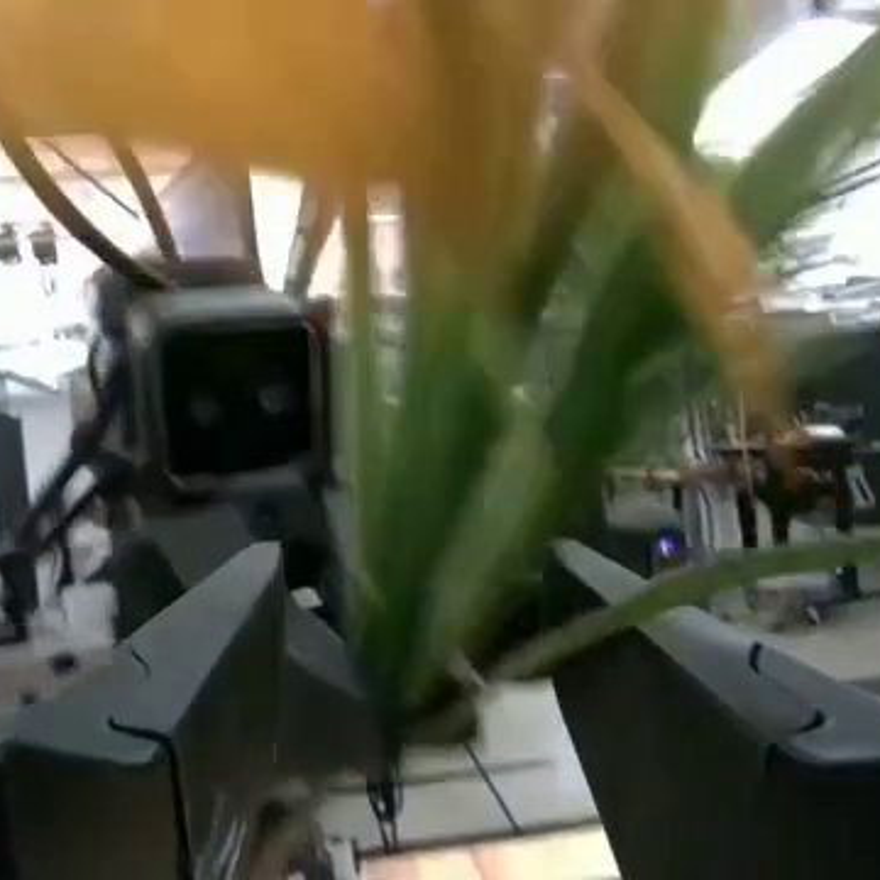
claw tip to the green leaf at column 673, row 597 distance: 4 centimeters
